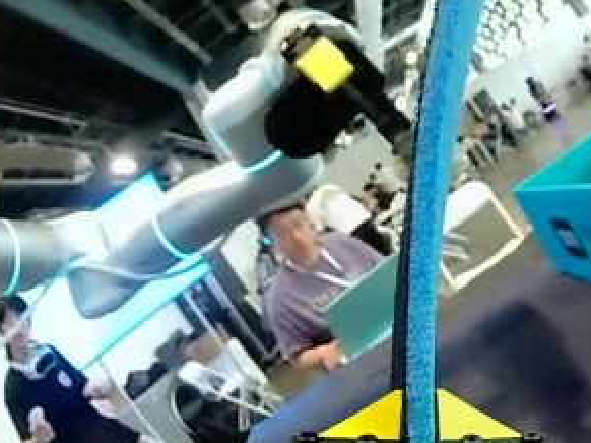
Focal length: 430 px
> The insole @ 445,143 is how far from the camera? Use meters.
0.07 metres.
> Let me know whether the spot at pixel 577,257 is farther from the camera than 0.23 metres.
Yes.
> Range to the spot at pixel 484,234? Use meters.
2.03 metres.
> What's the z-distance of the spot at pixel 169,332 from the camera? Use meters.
4.17 metres.
